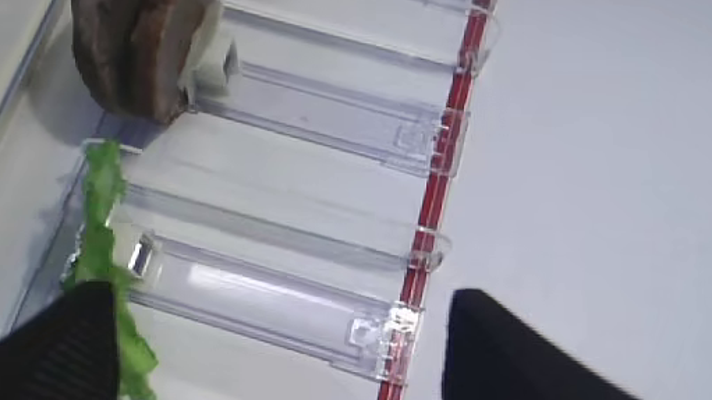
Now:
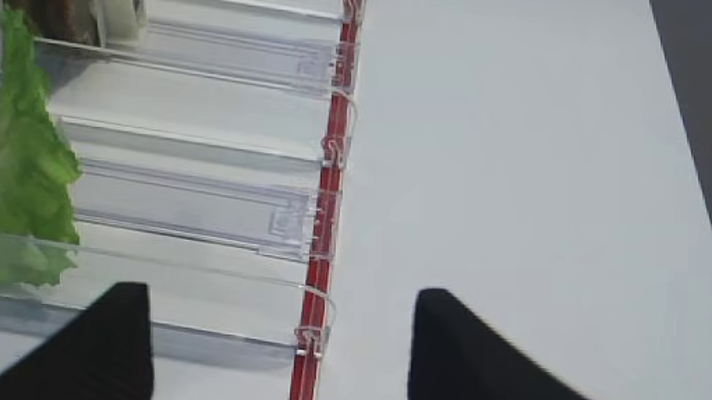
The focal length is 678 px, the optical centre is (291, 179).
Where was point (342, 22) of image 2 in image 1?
[454, 72]
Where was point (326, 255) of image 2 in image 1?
[400, 379]
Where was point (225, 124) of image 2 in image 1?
[312, 204]
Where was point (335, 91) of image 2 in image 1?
[434, 168]
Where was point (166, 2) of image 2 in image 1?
[262, 32]
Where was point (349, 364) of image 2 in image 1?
out of view
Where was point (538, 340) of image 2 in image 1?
out of view
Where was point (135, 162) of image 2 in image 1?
[218, 245]
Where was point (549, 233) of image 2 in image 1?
[644, 372]
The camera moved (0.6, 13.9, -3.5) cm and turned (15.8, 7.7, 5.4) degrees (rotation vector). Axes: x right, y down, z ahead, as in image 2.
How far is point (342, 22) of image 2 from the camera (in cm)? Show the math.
Same point in image 1: (454, 72)
Lens distortion: small
Without the rotation = (454, 72) rotated by (-15.8, -7.7, -5.4) degrees = (357, 250)
Disparity in y = 250 - 22 = 228 px
Pixels from centre = 250 - 179 = 71 px
Depth = (focal length × move down - pixels from centre × move ahead) / disparity = (678 × 13.9 - 71 × (-3.5)) / 228 = (9424.2 - (-248.5)) / 228 = 9672.7 / 228 = 42.4 cm
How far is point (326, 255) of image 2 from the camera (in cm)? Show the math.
Same point in image 1: (400, 379)
Lens distortion: small
Without the rotation = (400, 379) rotated by (-15.8, -7.7, -5.4) degrees = (345, 592)
Disparity in y = 592 - 255 = 337 px
Pixels from centre = 592 - 179 = 413 px
Depth = (focal length × move down - pixels from centre × move ahead) / disparity = (678 × 13.9 - 413 × (-3.5)) / 337 = (9424.2 - (-1445.5)) / 337 = 10869.7 / 337 = 32.3 cm
